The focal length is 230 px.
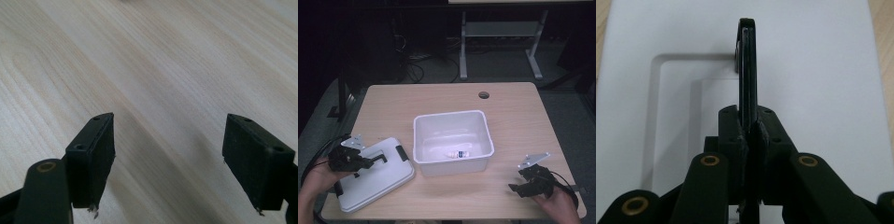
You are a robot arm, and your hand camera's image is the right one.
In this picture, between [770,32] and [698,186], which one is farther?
[770,32]

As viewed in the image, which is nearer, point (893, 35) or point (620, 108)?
point (620, 108)

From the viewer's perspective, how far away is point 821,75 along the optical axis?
0.442 ft

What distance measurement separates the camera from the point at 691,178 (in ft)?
0.21

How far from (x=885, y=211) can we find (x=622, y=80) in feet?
0.49

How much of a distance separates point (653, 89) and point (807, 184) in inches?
4.59

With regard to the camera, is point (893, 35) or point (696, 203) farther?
point (893, 35)

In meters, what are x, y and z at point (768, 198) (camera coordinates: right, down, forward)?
(0.008, 0.030, 0.080)

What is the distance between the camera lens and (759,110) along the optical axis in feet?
0.34

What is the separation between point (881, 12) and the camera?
0.645 ft

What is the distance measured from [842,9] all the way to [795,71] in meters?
0.05

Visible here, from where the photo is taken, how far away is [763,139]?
80 millimetres

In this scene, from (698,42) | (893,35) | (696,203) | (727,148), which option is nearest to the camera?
(696,203)

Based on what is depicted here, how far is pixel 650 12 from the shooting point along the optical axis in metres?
0.15

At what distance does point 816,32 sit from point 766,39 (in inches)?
1.18

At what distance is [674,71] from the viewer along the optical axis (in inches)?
5.45

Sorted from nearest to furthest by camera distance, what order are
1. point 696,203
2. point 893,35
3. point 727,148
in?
point 696,203 < point 727,148 < point 893,35

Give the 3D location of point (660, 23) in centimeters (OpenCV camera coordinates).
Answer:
(-5.6, -5.9, 14.6)

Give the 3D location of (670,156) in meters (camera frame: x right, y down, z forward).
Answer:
(-0.044, 0.026, 0.130)

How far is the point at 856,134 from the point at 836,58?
1.91 inches

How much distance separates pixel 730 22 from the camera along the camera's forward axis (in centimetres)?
14.2

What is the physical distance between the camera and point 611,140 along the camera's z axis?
13.5 centimetres

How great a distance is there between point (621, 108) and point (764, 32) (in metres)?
0.10
